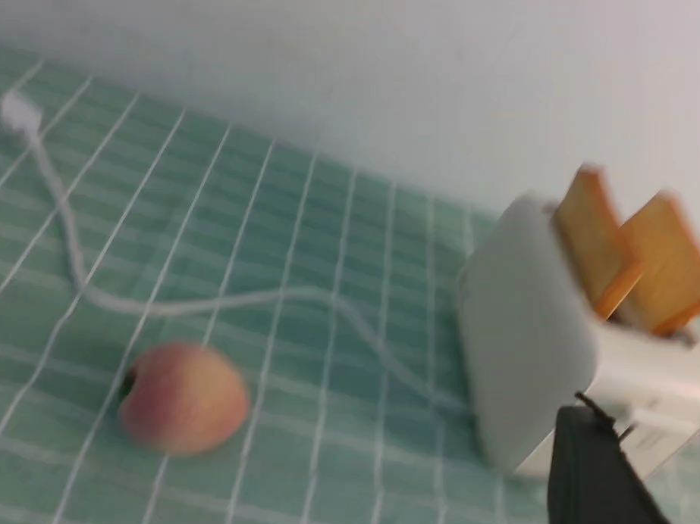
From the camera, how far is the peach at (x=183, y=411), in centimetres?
40.0 cm
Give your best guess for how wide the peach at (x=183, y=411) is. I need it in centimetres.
7.8 cm
